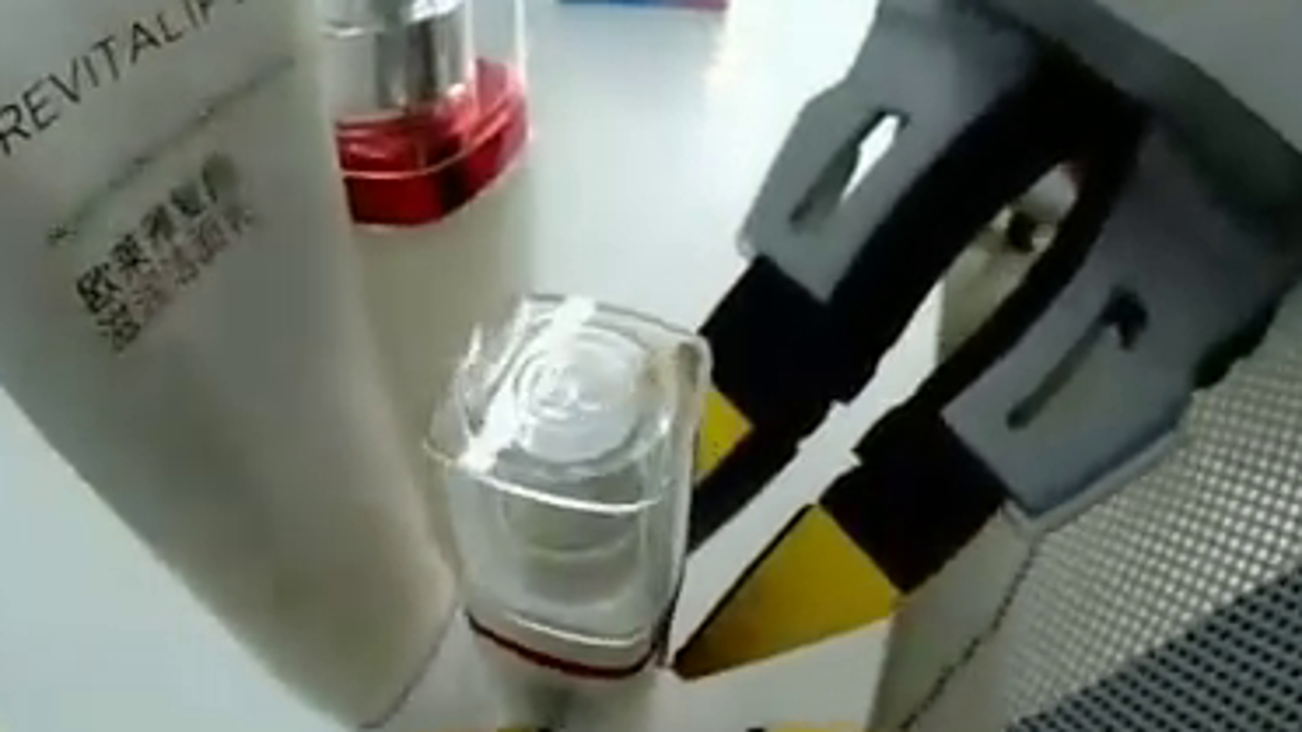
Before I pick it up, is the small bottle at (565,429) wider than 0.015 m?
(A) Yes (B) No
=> A
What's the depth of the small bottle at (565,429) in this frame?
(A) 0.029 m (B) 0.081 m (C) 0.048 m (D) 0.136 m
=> B
